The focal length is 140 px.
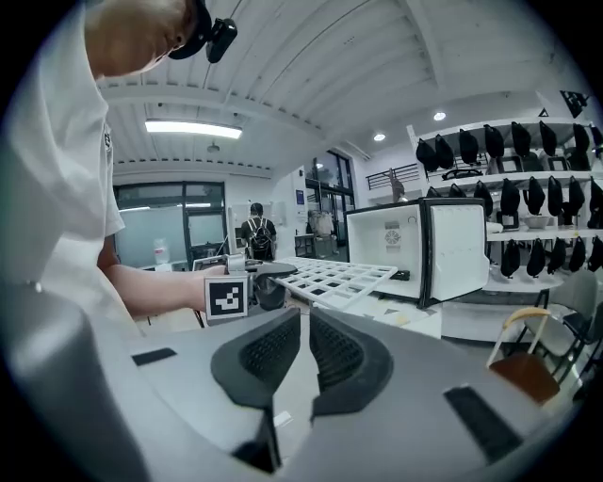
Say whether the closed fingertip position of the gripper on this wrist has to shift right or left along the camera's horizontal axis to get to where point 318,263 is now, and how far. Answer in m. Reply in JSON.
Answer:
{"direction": "right", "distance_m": 0.040}

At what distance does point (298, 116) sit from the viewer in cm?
175.8

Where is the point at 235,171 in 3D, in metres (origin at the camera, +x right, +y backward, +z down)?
(-1.691, -3.074, -1.634)

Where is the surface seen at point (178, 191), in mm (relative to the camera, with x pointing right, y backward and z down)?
(-2861, -2518, -1075)

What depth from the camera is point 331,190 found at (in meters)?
5.49

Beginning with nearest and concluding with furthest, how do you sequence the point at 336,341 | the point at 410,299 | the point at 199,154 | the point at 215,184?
the point at 336,341
the point at 410,299
the point at 199,154
the point at 215,184

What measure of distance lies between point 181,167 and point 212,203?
1.10 m

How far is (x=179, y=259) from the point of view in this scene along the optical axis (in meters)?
2.51

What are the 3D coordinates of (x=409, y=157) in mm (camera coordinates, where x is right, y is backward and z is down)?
(3429, -3666, -2665)

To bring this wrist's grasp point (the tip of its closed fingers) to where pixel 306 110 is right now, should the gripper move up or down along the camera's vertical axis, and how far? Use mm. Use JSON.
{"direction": "up", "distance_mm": 1918}

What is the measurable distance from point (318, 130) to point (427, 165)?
6.342 feet

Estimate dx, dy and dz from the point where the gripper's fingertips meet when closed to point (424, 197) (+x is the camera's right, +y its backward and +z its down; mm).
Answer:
(486, -352, -220)

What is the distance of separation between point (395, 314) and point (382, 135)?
17.418ft

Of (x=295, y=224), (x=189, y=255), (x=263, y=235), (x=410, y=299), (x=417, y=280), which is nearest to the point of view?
(x=410, y=299)

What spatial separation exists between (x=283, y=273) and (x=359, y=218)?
684 mm

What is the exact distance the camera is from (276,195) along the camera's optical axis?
3843 mm

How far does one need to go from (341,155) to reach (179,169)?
5848 mm

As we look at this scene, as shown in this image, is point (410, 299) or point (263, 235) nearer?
point (410, 299)

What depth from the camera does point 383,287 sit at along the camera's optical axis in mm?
683

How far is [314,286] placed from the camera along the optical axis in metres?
0.20

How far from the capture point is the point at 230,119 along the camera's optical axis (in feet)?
5.01

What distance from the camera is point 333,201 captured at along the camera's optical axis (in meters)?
5.44

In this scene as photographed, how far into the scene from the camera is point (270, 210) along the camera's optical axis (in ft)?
10.82

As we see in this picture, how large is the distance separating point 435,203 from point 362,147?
18.286 ft

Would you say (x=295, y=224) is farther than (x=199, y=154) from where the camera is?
Yes

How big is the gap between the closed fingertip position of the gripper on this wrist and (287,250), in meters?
3.56
